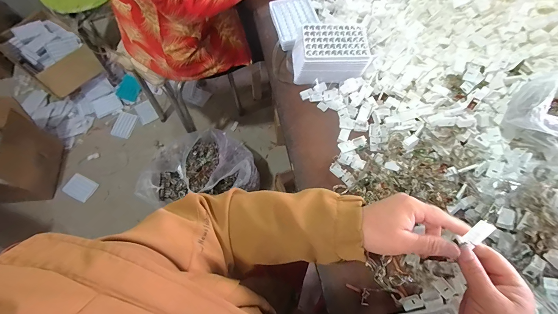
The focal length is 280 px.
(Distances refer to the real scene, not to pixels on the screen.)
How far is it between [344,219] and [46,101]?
180.9 centimetres

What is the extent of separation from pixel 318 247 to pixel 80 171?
1.401 metres

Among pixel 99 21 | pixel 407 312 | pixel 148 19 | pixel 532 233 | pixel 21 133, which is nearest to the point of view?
pixel 532 233

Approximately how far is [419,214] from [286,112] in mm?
326

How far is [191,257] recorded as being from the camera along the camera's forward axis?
0.300 metres

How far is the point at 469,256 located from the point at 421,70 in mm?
380

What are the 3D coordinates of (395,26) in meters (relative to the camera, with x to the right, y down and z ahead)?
(0.250, -0.279, 0.596)

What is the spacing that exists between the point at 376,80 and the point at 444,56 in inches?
5.19

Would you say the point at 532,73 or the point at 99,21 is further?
the point at 99,21

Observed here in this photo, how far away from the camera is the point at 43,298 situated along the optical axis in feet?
0.585

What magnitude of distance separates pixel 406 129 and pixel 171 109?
1.209m

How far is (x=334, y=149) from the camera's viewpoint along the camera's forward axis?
0.510m

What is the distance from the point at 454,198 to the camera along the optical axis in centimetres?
45.8

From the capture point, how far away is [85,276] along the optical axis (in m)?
0.202

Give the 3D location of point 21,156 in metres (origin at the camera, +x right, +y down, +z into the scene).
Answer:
(-1.008, -0.004, 1.089)

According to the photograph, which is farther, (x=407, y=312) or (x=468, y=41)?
(x=468, y=41)

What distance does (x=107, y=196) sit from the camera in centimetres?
128.3

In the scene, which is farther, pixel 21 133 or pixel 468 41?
pixel 21 133

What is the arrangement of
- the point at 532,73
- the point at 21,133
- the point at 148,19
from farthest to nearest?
the point at 21,133
the point at 148,19
the point at 532,73

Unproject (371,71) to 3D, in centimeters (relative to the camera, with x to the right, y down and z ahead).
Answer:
(18.7, -17.2, 56.1)

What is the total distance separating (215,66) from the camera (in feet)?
2.678

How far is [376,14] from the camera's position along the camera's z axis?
0.613m

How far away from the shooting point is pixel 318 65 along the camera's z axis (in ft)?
1.750
